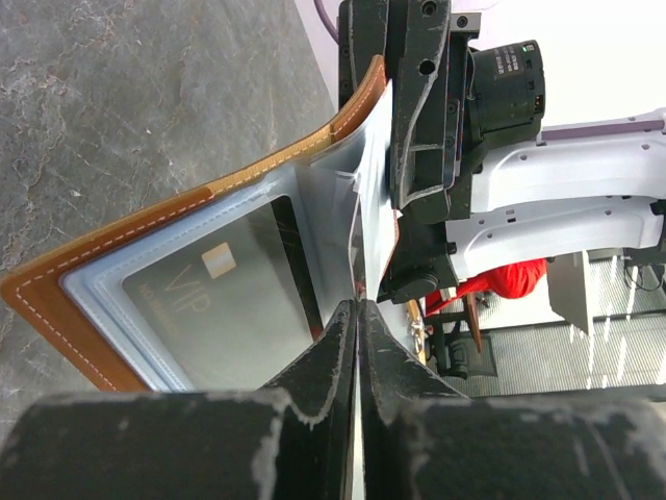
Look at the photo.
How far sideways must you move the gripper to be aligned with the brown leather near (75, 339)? Left 0.07 metres.
